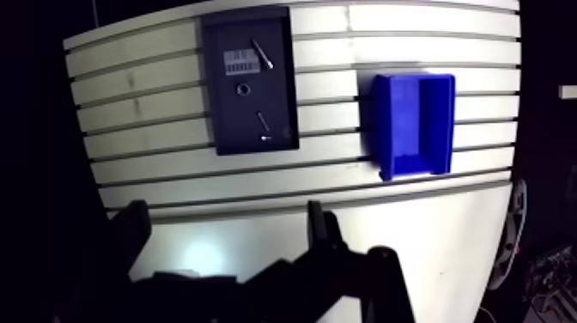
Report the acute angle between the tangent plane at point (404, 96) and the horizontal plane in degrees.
1 deg
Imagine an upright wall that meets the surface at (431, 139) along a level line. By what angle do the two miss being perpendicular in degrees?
80 deg
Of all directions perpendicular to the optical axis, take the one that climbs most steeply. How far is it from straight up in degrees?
71 deg
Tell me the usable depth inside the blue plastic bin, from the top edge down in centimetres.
7.0 centimetres
